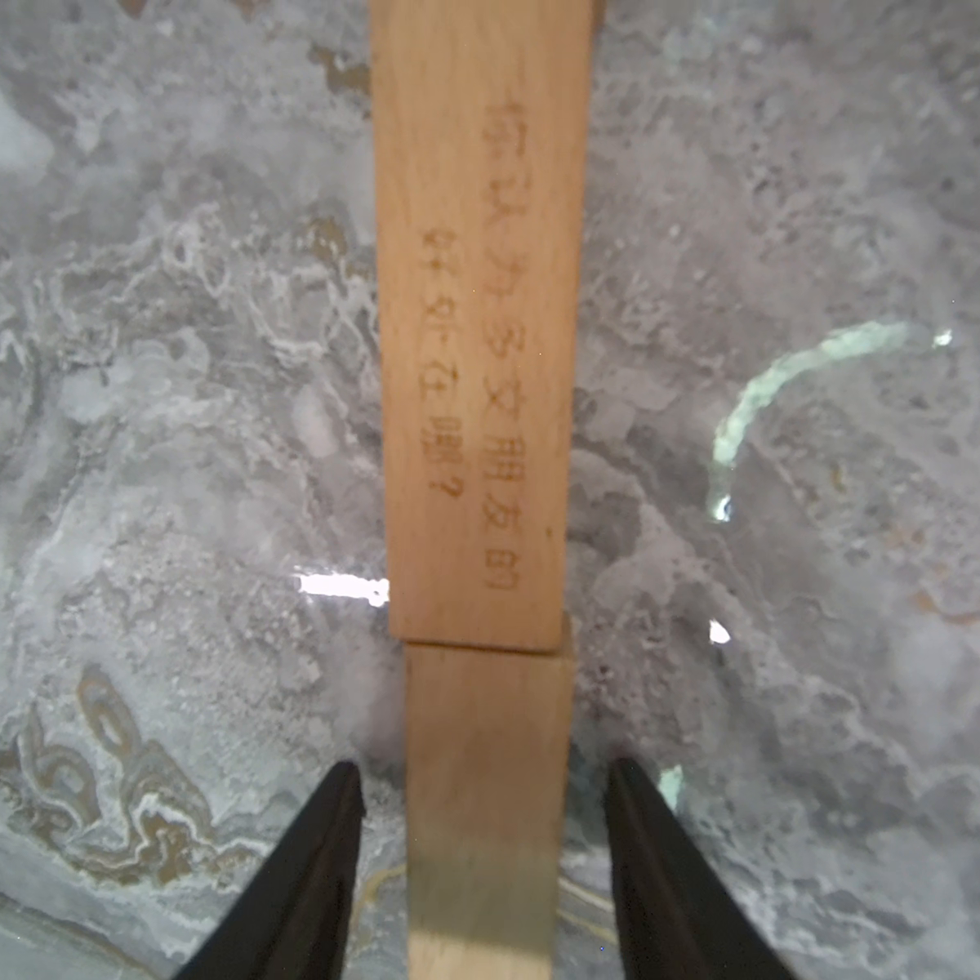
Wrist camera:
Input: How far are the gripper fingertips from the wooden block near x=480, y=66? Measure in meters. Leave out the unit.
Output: 0.099
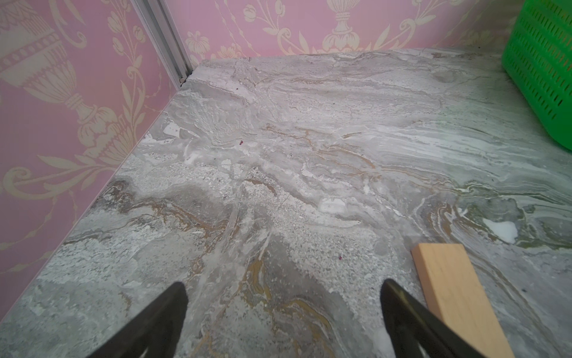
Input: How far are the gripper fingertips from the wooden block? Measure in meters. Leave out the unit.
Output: 0.108
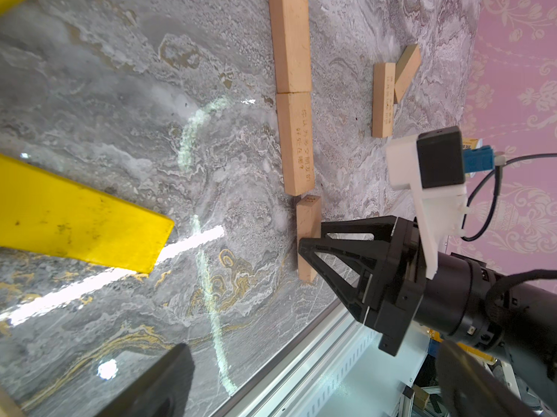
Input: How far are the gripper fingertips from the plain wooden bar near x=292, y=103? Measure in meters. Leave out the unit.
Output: 0.155
